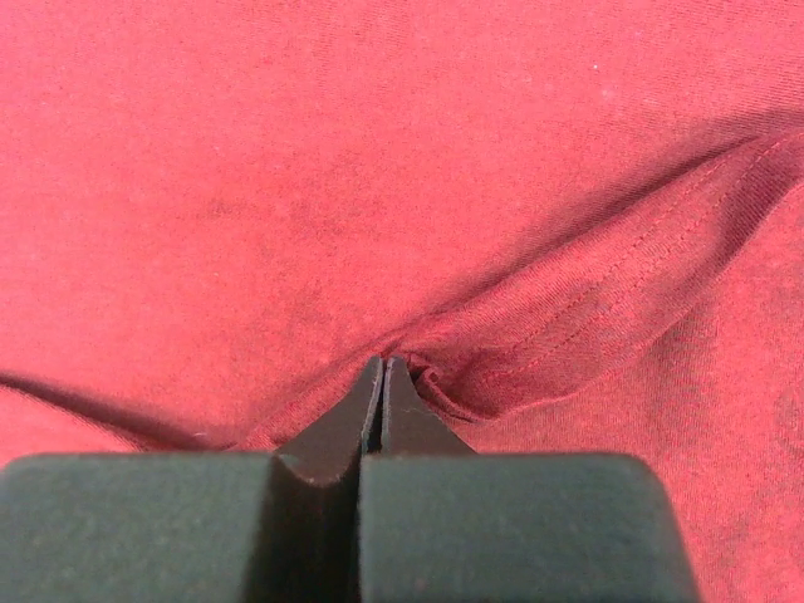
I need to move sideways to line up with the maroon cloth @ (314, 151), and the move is 2cm to the left.
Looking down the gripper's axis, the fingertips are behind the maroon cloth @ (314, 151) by 5cm.
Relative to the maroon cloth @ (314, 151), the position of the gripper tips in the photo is lower.
